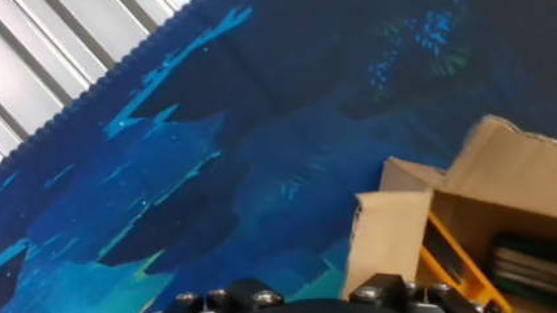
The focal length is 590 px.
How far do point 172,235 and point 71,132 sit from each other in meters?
0.103

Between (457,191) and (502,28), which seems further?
(502,28)

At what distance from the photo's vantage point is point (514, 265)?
1.365 ft

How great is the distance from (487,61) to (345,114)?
114 millimetres

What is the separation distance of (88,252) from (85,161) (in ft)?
0.216

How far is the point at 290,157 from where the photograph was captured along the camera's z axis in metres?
0.434

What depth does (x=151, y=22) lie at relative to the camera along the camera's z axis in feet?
1.406

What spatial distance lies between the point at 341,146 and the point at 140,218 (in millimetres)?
155

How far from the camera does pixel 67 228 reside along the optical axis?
0.438 meters

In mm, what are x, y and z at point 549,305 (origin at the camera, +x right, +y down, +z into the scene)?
(196, 108, 419)

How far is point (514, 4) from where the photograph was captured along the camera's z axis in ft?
1.400

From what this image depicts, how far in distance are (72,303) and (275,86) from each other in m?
0.214

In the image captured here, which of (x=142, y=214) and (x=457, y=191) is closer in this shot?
(x=457, y=191)

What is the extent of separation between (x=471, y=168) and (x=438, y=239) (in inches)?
5.78

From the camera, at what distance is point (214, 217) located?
0.437m

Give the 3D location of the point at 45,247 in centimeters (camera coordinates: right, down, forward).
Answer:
(-16.6, 6.4, 43.9)

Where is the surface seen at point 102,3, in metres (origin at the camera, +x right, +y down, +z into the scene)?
(-0.125, -0.109, 0.428)

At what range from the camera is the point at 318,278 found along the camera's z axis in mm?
440

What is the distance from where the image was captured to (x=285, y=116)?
432 millimetres

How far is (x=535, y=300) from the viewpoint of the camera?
1.374 ft
